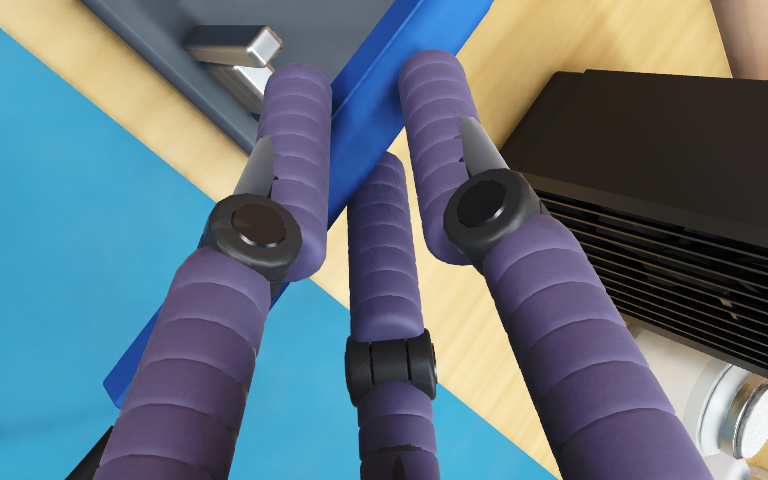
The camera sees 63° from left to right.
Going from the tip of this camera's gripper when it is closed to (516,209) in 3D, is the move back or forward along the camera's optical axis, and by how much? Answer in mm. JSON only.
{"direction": "back", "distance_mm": 44}

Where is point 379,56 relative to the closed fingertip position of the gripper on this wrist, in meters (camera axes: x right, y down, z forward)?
(0.002, -0.020, 0.003)

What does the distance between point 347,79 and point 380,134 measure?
1.4 cm

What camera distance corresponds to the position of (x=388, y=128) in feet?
0.435

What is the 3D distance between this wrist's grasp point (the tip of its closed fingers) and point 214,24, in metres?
0.105

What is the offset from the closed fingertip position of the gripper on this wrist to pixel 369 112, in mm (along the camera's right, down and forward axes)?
(0, -7, 0)

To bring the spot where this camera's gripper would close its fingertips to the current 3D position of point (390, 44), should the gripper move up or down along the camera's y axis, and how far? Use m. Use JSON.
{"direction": "up", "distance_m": 0.022}

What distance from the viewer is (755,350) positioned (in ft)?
0.998

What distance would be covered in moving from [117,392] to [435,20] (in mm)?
98

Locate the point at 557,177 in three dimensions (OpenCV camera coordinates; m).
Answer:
(0.078, -0.028, 0.281)

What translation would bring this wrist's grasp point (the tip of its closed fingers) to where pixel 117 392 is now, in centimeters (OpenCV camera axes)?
(-4.8, 4.8, -1.0)

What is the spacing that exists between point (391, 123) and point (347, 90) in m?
0.011

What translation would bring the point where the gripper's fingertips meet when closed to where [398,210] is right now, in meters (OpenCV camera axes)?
(0.006, 0.013, 0.003)

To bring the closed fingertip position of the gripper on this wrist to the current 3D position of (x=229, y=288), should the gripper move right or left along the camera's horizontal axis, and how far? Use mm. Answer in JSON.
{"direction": "left", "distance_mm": 17}

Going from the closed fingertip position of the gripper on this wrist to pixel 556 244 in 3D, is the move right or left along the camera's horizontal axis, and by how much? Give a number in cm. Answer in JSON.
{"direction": "right", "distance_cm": 2.5}

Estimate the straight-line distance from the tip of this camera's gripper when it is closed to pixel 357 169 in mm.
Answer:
5

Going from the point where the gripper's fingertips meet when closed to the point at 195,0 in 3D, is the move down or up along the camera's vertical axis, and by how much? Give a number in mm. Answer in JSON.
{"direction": "up", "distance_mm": 57}

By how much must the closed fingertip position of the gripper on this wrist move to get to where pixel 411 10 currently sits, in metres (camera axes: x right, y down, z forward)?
(0.009, -0.030, 0.006)

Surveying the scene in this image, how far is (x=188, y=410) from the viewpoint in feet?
0.225

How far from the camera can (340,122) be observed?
5.03 inches
